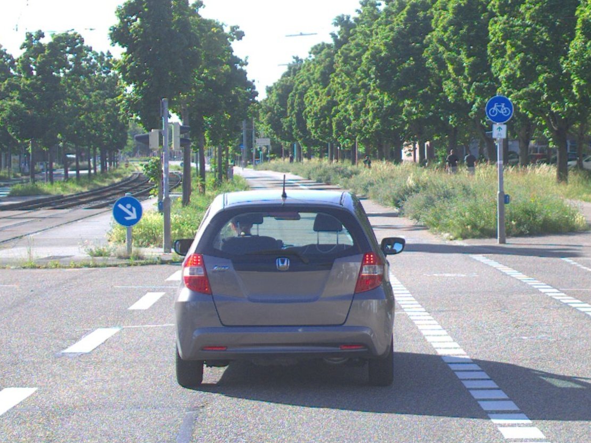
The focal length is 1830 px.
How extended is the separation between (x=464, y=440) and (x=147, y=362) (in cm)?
560

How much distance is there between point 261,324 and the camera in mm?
13088

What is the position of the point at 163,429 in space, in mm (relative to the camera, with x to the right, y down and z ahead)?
(-853, 1340, 11867)

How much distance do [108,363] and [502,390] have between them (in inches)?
163

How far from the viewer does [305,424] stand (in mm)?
12232

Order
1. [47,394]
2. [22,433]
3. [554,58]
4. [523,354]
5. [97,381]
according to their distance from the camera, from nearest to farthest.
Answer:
[22,433], [47,394], [97,381], [523,354], [554,58]

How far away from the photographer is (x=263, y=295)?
43.2 ft

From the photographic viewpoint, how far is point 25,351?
58.3 feet

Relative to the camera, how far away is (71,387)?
47.2 ft

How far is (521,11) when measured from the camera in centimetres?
6562

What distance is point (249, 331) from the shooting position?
42.9 ft

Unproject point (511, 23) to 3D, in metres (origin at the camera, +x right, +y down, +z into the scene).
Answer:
(8.03, -7.30, 67.61)

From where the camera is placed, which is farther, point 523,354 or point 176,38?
point 176,38

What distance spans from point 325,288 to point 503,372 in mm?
2734

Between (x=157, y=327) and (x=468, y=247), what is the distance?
19.4 m

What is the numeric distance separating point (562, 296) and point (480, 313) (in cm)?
347

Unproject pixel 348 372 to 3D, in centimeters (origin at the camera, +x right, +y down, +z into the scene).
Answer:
(39, 109, 1328)

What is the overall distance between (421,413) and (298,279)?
1.33 meters

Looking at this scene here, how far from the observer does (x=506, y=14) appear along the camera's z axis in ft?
243

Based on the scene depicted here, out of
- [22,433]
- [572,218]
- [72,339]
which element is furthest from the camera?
[572,218]

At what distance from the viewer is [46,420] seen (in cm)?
1248

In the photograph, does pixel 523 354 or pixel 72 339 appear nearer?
pixel 523 354

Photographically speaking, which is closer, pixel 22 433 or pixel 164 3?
pixel 22 433
